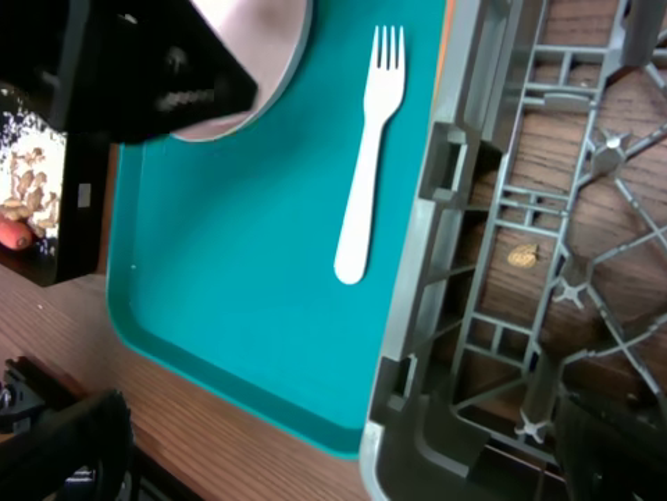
what in-plane offset gets the end effector aligned with the fork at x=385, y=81 in the wrist cam view Answer: 2.4 cm to the right; 5.0 cm up.
How far in front of the end effector tip, along its axis, is the fork? Answer: 22.2 cm.
